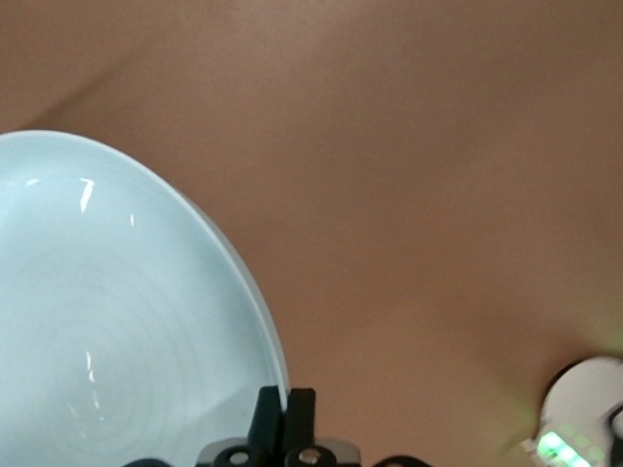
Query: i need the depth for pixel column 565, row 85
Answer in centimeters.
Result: 60.3
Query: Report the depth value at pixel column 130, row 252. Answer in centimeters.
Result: 16.5
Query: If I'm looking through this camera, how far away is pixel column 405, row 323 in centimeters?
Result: 63.5
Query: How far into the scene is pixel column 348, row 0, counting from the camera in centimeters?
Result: 53.9
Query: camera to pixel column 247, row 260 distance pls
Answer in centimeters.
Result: 58.2
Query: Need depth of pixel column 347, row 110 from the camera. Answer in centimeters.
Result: 56.5
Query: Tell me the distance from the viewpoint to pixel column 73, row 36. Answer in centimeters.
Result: 50.2
